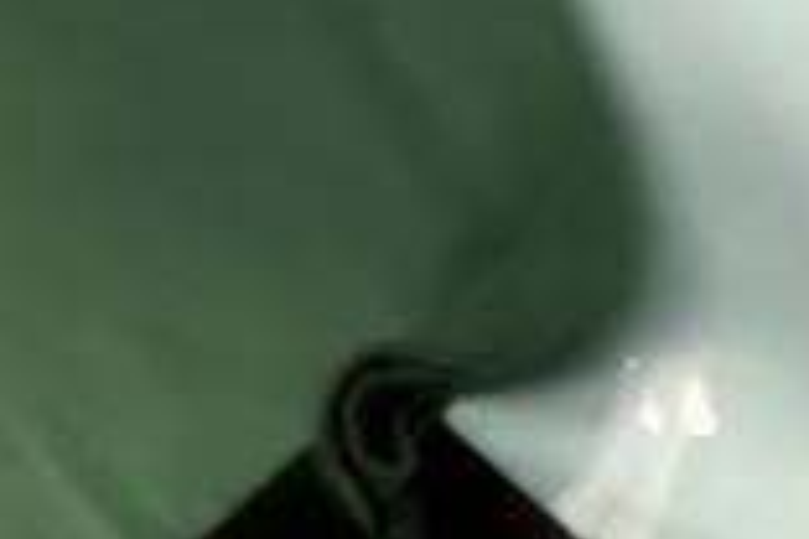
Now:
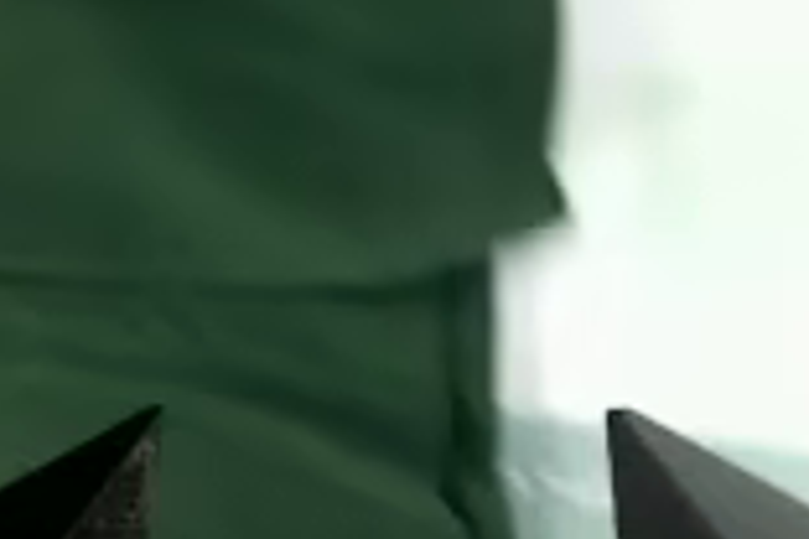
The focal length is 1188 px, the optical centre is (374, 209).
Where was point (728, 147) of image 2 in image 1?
out of view
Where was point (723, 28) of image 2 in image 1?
out of view
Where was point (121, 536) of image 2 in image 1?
on the gripper
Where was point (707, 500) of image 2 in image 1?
on the gripper
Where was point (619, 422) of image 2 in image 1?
on the gripper
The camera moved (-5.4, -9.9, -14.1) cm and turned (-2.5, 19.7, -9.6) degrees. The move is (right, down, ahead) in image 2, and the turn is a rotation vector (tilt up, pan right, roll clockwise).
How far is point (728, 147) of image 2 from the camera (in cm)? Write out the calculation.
Same point in image 1: out of view, so can't triangulate
Estimated depth ~ 22.6 cm
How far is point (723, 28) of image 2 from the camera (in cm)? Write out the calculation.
Same point in image 1: out of view, so can't triangulate
Estimated depth ~ 21.5 cm
